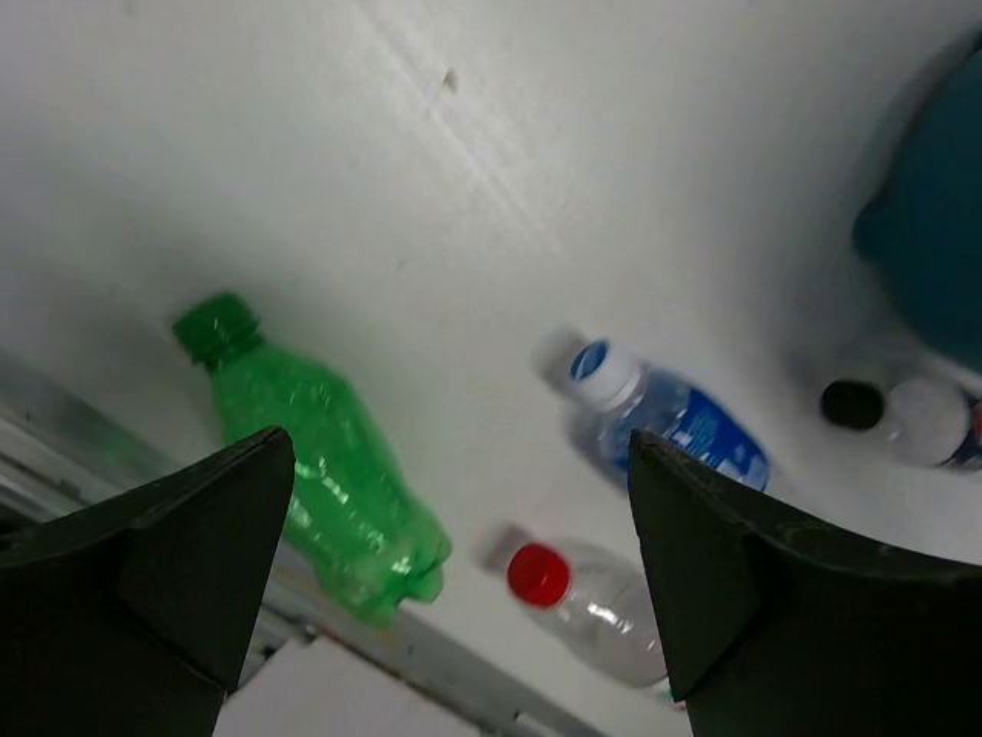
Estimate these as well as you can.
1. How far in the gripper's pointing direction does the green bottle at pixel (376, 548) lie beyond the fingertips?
That'd be 2.4 cm.
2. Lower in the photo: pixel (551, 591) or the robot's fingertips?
In the photo, pixel (551, 591) appears lower than the robot's fingertips.
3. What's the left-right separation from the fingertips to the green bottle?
3.9 cm left, roughly.
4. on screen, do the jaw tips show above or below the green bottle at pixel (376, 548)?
In the photo, the jaw tips are above the green bottle at pixel (376, 548).
